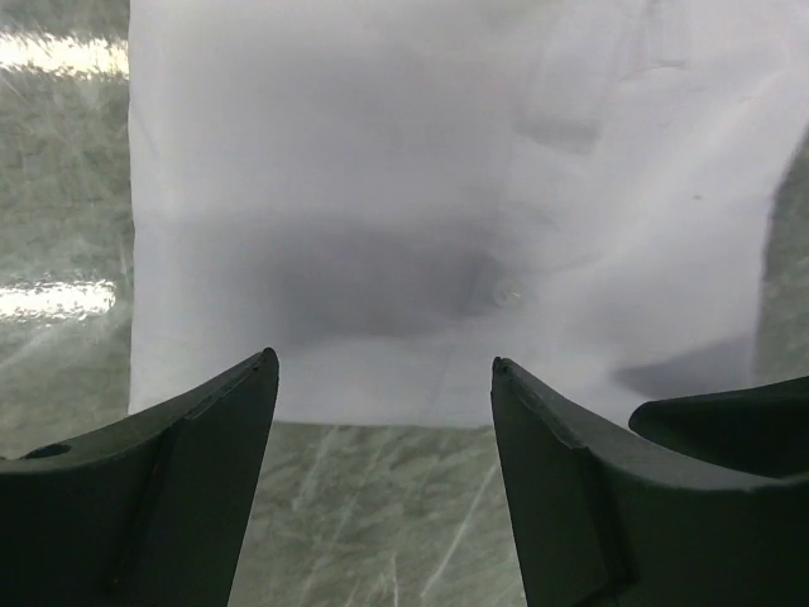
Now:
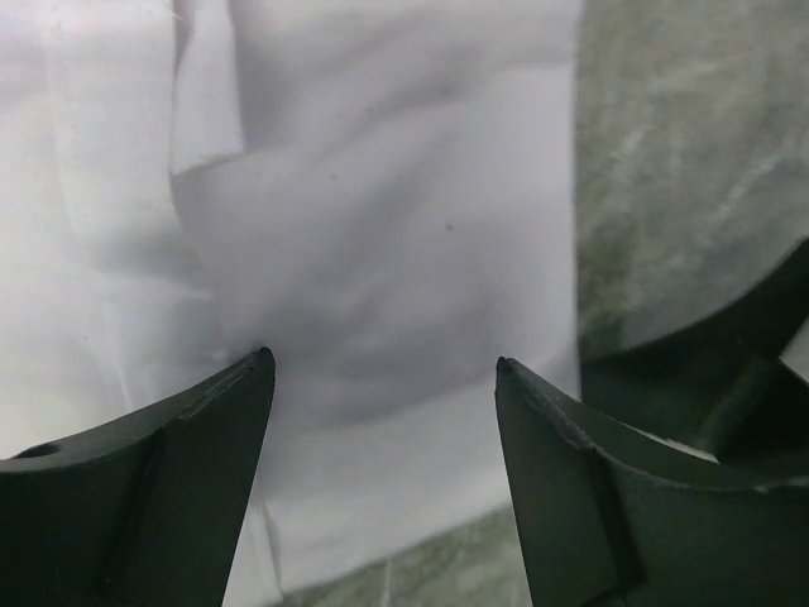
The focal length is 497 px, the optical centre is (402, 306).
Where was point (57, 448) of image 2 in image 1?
on the gripper
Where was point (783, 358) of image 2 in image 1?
out of view
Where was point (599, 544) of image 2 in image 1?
on the gripper
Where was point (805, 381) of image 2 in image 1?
out of view
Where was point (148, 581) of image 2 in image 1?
on the gripper
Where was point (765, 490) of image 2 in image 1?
on the gripper
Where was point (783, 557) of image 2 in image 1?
on the gripper
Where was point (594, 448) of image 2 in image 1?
on the gripper
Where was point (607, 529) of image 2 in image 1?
on the gripper
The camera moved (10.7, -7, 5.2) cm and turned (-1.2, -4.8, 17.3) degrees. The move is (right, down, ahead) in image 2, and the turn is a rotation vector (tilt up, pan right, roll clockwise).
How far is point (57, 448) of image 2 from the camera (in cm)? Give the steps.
In image 1: it moves with the camera, so can't triangulate
Depth ~ 7.7 cm
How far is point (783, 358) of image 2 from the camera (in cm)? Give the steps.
In image 1: out of view, so can't triangulate
Depth ~ 19.7 cm
